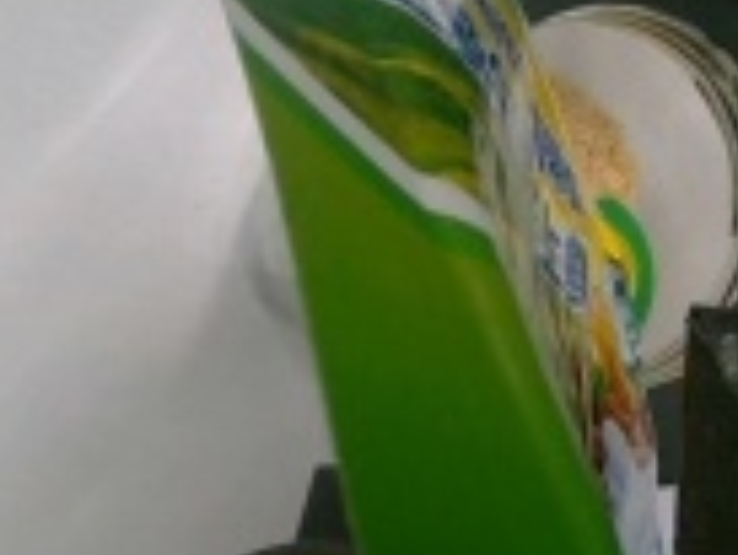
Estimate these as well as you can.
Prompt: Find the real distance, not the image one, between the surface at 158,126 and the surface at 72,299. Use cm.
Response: approx. 3.7 centimeters

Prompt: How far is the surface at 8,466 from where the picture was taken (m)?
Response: approx. 0.230 meters

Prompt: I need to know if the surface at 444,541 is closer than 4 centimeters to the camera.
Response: nope

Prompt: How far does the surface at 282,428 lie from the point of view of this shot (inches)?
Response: approx. 9.6 inches

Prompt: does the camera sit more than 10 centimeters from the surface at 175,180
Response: yep

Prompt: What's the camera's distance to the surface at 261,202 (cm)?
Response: approx. 24.2 centimeters

